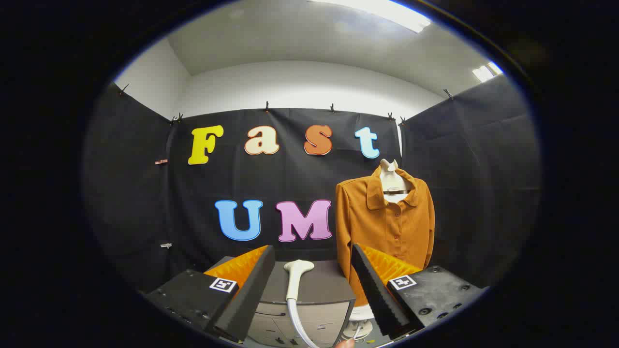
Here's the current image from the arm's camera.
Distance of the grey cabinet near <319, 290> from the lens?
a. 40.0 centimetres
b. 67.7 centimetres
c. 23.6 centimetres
a
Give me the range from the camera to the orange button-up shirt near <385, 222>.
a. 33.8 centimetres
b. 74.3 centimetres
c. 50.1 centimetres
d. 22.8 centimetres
c
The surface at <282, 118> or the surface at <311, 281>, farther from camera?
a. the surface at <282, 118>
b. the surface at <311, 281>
a
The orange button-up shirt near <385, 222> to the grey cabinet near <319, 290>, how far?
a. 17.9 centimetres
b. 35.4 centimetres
b
